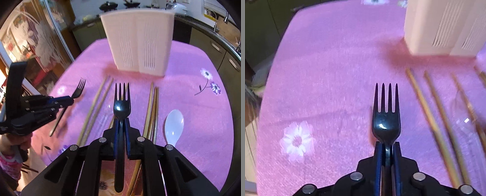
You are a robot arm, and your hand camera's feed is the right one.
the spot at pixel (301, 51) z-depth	23cm.
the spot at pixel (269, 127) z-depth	16cm.
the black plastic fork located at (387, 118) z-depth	14cm.
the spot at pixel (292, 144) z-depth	14cm.
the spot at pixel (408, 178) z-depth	7cm.
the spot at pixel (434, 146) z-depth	14cm.
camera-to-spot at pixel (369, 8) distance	32cm.
